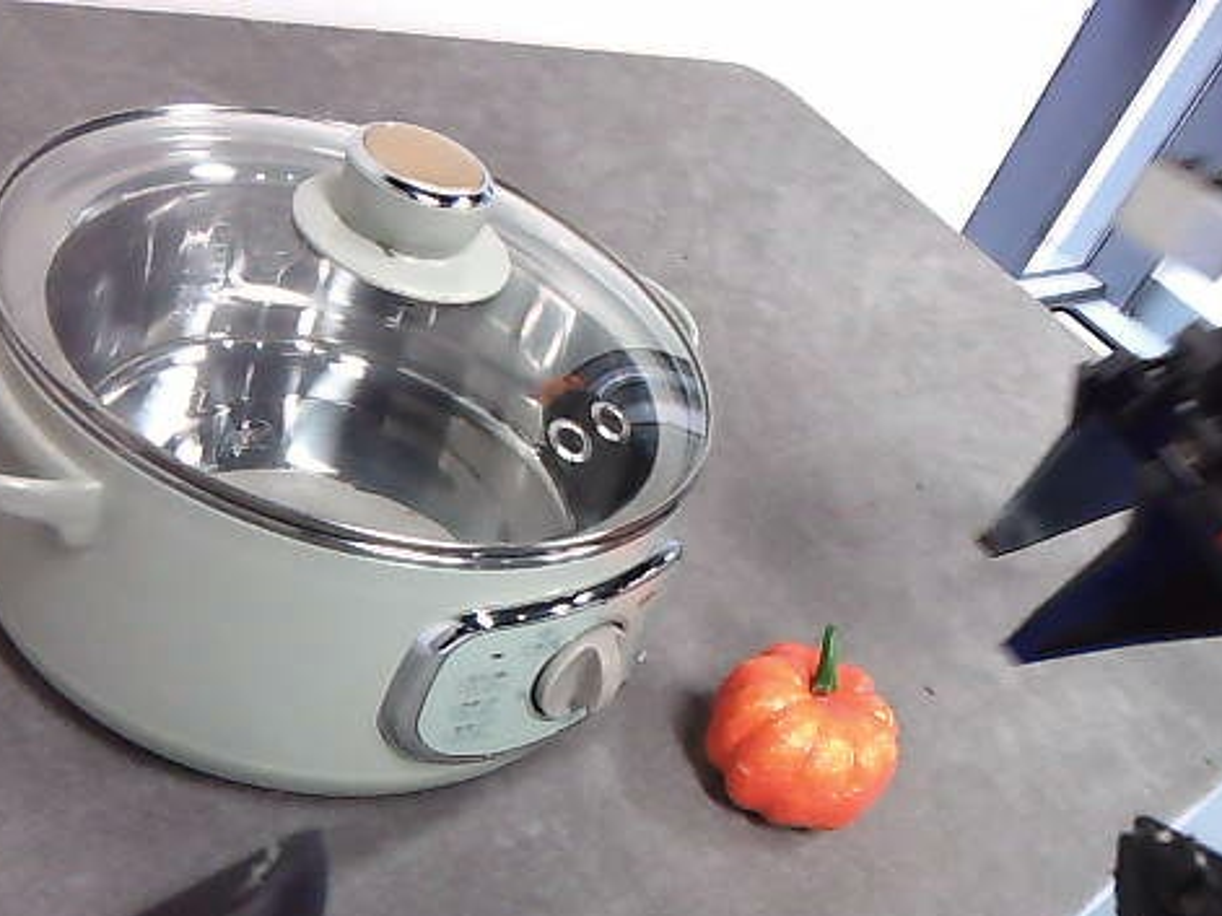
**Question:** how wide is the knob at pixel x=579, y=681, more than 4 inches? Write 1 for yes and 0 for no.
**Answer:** 0

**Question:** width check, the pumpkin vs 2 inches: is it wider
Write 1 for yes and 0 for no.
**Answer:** 1

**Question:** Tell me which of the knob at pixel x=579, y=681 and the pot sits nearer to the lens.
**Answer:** knob

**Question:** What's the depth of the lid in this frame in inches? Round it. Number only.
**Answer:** 19

